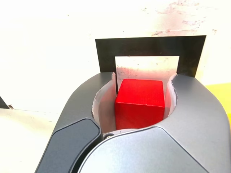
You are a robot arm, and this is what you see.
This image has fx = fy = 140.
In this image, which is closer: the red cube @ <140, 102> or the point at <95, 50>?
red cube @ <140, 102>
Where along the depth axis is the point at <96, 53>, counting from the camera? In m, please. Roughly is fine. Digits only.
0.14
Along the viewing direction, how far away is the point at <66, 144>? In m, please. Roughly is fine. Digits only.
0.06
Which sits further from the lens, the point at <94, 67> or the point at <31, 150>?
point at <31, 150>
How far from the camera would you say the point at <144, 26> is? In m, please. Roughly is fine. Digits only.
0.12
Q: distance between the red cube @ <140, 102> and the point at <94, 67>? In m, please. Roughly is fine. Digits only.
0.07
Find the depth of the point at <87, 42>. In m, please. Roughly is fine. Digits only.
0.14
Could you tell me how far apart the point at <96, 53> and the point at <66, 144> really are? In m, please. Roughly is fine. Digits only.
0.10
